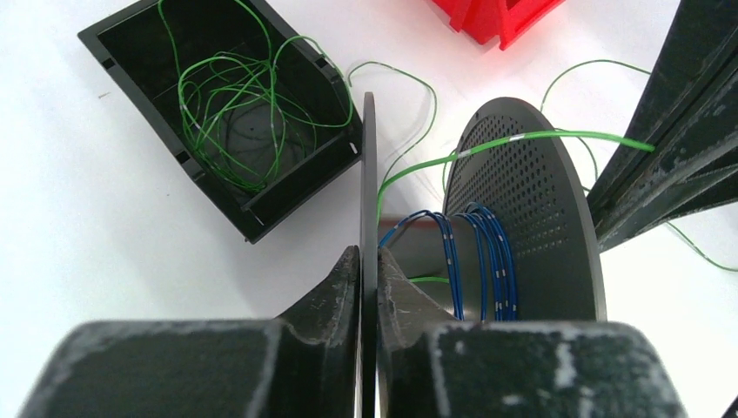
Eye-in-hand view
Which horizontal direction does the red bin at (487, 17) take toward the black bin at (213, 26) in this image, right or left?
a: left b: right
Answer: a
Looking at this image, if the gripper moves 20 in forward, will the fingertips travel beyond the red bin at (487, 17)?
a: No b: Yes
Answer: b
